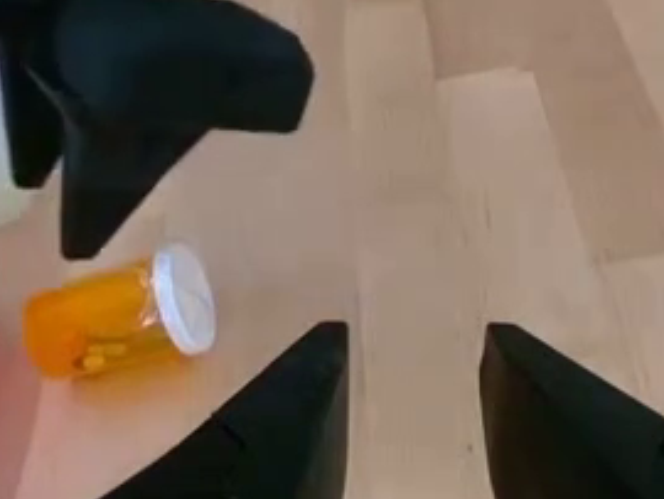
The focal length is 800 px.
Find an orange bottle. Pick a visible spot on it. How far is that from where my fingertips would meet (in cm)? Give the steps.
Where the fingertips would meet: pixel (417, 367), depth ≈ 11.0 cm
Orange bottle: pixel (131, 318), depth ≈ 31.8 cm
Ahead = object depth − fingertip depth = 31.8 − 11.0 = 20.8 cm
Right of the fingertips ≈ -9.5 cm
Down from the fingertips ≈ 1.7 cm
Total distance = √(ahead² + right² + down²) = √(20.8² + (-9.5)² + 1.7²) = 22.9 cm
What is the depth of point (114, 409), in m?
0.33
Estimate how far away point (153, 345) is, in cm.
32.5
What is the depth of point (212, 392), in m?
0.33
